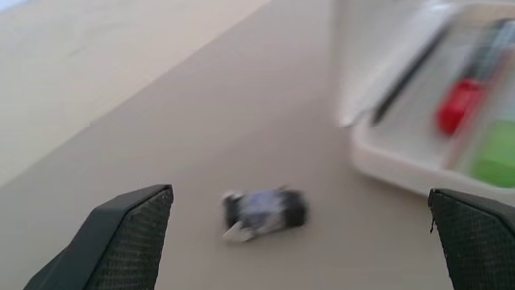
Question: The block at <266, 211> length? Tell me briefly.
Answer: close to 0.041 meters

Question: Please report the distance between the lens and the block at <266, 211>. Answer in a sentence.
Answer: It's about 0.183 meters away.

